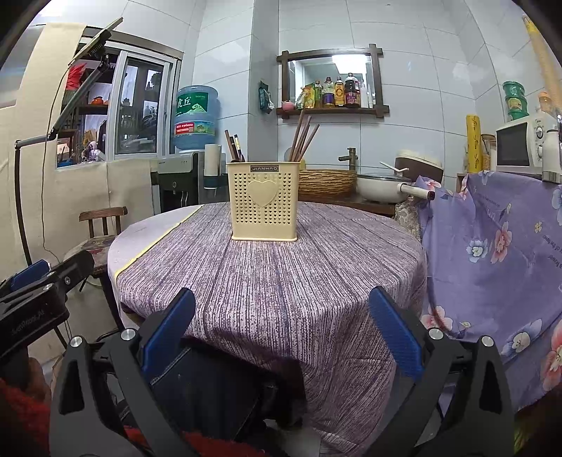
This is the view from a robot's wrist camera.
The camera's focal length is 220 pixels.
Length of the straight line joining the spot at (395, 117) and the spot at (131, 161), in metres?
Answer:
approx. 1.633 m
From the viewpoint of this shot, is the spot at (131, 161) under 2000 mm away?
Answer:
yes
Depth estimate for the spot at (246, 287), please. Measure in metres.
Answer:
approx. 0.260 m
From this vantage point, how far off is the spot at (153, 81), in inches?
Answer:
approx. 38.5 in
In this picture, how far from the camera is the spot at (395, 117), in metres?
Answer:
approx. 1.139 m
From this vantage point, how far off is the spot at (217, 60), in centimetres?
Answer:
approx. 109.8 cm
